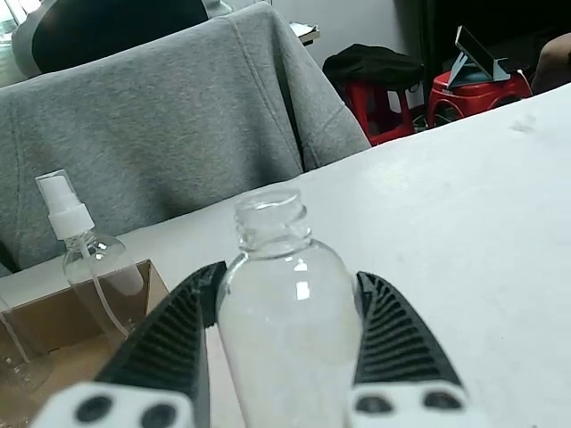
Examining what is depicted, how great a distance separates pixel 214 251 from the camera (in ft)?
1.338

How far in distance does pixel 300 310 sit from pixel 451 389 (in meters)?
0.046

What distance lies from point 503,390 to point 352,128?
1.316 feet

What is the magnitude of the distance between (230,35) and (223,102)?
73 mm

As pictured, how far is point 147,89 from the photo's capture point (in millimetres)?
440

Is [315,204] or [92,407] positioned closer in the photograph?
[92,407]

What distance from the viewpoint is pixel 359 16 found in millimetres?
2303

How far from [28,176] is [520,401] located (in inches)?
20.12

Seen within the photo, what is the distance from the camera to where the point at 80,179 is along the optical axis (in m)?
0.470

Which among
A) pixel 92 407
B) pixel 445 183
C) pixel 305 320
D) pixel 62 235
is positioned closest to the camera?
pixel 92 407

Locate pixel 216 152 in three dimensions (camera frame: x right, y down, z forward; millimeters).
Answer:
(-96, -76, 499)

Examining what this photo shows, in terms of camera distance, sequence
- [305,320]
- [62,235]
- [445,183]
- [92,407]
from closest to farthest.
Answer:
[92,407]
[305,320]
[62,235]
[445,183]

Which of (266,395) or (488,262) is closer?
(266,395)

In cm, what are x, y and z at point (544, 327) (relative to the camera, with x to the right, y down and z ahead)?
(15.8, 7.1, 25.4)

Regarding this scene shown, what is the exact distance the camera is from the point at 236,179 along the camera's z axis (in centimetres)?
52.3

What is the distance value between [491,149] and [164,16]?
639 mm

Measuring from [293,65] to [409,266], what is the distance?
0.293 meters

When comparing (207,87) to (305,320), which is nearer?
(305,320)

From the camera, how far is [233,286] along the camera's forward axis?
0.389 feet

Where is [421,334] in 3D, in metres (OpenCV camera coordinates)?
(0.031, 0.029, 0.097)

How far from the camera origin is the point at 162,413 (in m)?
0.072

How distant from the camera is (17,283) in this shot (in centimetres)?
47.7

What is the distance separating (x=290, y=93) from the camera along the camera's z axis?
1.670 ft
